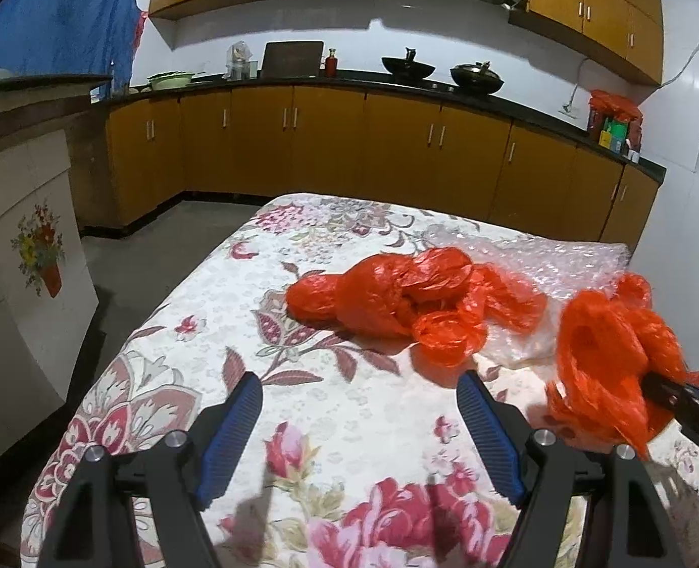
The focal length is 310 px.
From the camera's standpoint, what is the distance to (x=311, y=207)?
430mm

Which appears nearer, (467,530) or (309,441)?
(467,530)

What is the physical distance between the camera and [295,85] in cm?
134.6

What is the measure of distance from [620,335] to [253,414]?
0.563ft

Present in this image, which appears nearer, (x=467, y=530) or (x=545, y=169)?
(x=467, y=530)

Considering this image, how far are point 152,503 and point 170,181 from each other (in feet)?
6.53

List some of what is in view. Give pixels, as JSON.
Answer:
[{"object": "flower sticker", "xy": [35, 251]}]

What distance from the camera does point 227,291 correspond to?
0.26 metres

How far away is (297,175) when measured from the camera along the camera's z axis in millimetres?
1616

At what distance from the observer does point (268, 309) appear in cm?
24.4

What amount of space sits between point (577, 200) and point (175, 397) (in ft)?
6.37

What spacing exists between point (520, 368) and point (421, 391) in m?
0.09

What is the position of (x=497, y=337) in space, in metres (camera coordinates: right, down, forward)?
(0.119, 0.042, 0.228)

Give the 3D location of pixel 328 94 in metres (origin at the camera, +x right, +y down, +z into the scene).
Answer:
(-0.115, -0.959, 1.355)

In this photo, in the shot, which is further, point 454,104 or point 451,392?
point 454,104

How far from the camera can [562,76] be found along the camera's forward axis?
1.39 m

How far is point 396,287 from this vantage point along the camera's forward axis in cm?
20.7

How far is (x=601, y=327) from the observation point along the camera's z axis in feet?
0.39
